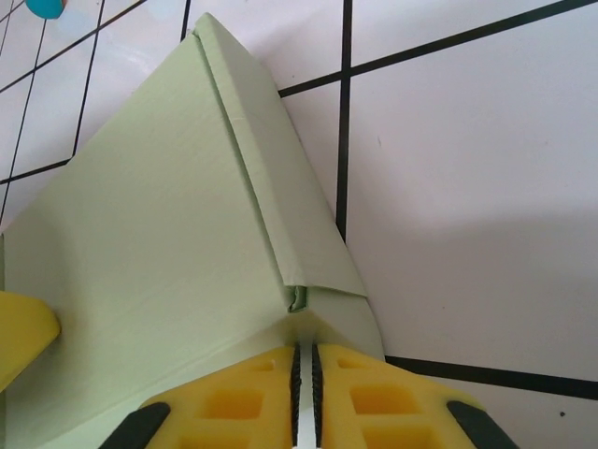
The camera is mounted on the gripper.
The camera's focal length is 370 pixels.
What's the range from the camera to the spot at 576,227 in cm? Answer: About 9.0 centimetres.
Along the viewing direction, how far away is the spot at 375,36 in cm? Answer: About 13.3 centimetres.
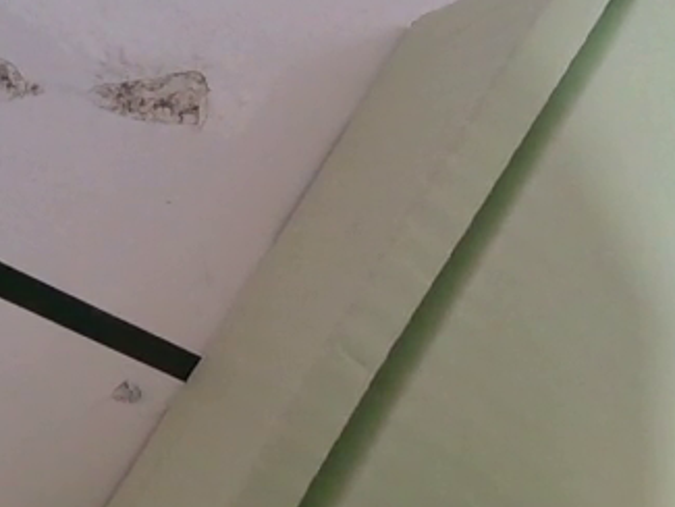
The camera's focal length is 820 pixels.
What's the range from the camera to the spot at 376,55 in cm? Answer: About 11.9 centimetres.
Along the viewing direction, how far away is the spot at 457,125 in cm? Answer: About 8.1 centimetres.
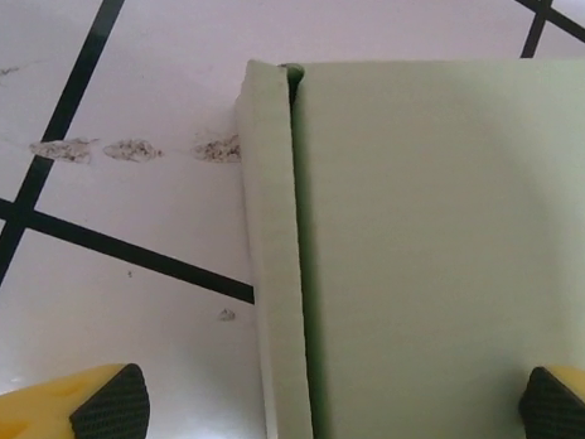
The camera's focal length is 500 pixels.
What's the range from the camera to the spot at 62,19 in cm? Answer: About 10.7 centimetres.
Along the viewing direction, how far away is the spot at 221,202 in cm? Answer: About 11.6 centimetres.
